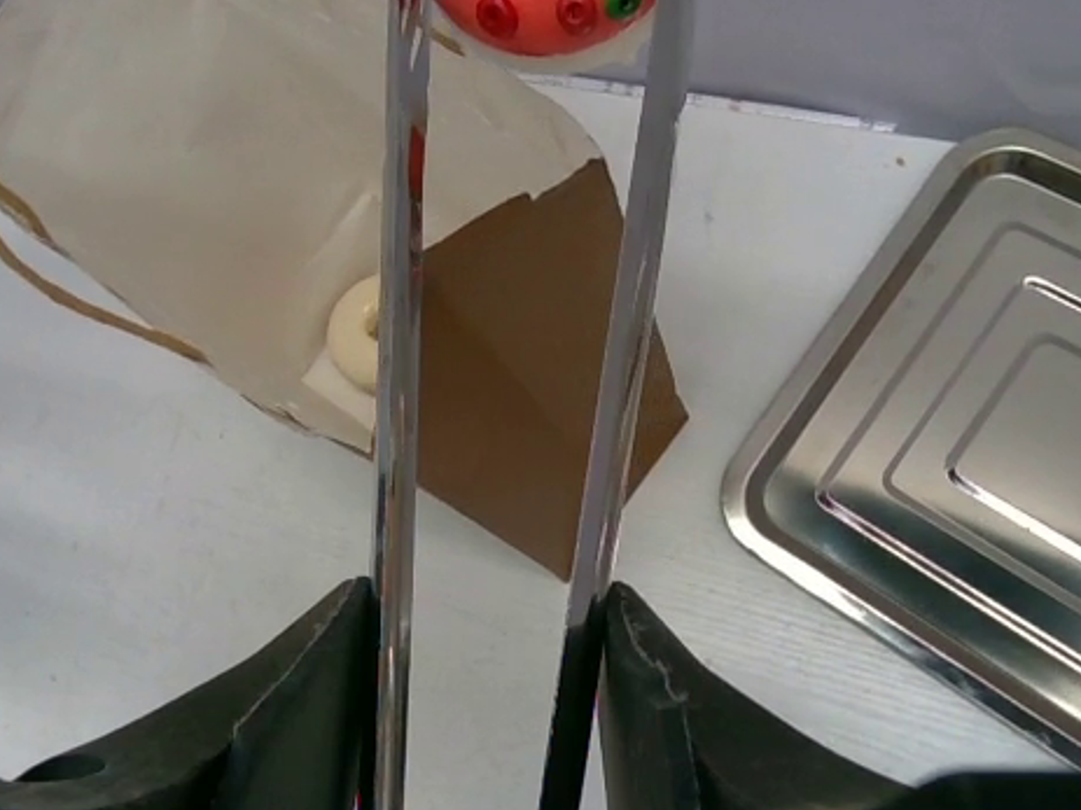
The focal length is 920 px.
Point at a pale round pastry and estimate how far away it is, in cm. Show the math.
Location: (356, 311)
Edge pixels: (351, 381), (354, 285)
Size in pixels = sqrt((354 - 351)^2 + (381 - 285)^2) = 96 px
True size ≈ 5.5 cm
Depth = focal length * true size / size in pixels = 920 * 5.5 / 96 = 52.7 cm
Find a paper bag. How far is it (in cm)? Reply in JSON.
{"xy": [164, 106], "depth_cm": 36.7}
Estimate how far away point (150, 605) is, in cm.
55.4
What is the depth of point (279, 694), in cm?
9.5
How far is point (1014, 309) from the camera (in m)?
0.456
